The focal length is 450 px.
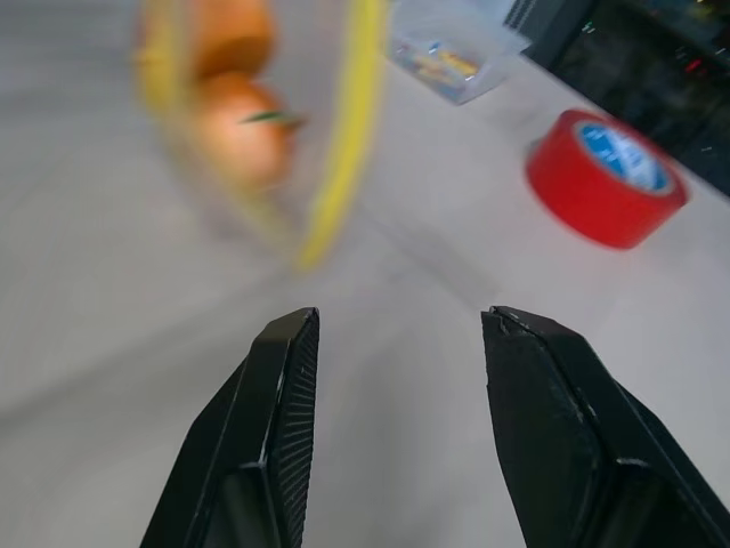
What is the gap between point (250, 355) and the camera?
7.5cm

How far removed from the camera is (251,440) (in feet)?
0.198

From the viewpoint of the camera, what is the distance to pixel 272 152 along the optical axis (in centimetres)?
18.4

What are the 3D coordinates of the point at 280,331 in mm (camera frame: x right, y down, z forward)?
(-14, 10, 82)

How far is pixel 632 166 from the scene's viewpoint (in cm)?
33.1

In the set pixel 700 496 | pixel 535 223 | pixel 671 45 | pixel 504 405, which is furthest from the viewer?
pixel 671 45

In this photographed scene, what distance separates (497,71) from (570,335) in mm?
420

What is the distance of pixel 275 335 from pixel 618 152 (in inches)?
13.76

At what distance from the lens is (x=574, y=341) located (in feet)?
0.237

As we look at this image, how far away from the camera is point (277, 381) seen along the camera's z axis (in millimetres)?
69

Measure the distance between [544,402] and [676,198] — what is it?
0.317 metres

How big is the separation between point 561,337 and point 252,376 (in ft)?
0.165

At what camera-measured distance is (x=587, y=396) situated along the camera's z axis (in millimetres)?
63

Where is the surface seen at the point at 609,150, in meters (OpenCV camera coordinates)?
(0.191, -0.096, 0.339)

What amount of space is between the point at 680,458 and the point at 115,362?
161 mm

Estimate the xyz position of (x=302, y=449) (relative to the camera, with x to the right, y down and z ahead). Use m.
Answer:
(-0.009, 0.029, 0.074)

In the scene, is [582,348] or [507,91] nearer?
[582,348]

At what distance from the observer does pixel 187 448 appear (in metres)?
0.063

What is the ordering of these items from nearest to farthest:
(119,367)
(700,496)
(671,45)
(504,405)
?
1. (700,496)
2. (504,405)
3. (119,367)
4. (671,45)

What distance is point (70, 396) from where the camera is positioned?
0.144 metres

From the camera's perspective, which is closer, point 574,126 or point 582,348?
point 582,348

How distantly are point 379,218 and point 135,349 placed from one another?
0.469 ft

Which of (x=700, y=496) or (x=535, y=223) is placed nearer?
(x=700, y=496)
